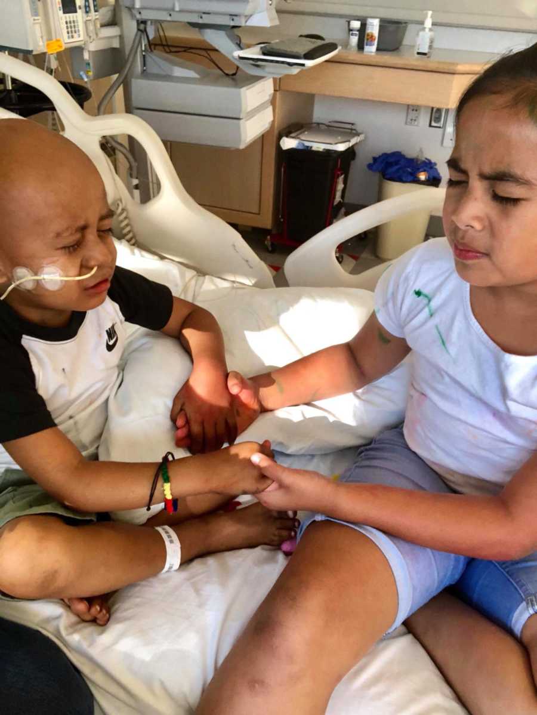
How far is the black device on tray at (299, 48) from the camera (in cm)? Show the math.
Edges: (263, 45), (336, 51)
Actual size ~ 23.0 cm
Apparent size = sqrt((336 - 263)**2 + (51 - 45)**2) = 73 px
Focal length ~ 600 px
Depth = focal length * actual size / apparent size = 600 * 23.0 / 73 = 189.0 cm
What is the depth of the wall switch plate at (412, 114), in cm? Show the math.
Edges: (413, 105), (413, 126)
Actual size ~ 10.9 cm
Apparent size = 126 - 105 = 21 px
Depth = focal length * actual size / apparent size = 600 * 10.9 / 21 = 311.4 cm
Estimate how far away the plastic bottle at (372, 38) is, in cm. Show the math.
Edges: (373, 18), (369, 54)
Actual size ~ 16.1 cm
Apparent size = sqrt((373 - 369)**2 + (54 - 18)**2) = 36 px
Depth = focal length * actual size / apparent size = 600 * 16.1 / 36 = 268.3 cm
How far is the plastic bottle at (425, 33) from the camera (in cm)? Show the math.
Edges: (430, 10), (421, 56)
Actual size ~ 20.5 cm
Apparent size = sqrt((430 - 421)**2 + (56 - 10)**2) = 47 px
Depth = focal length * actual size / apparent size = 600 * 20.5 / 47 = 261.7 cm
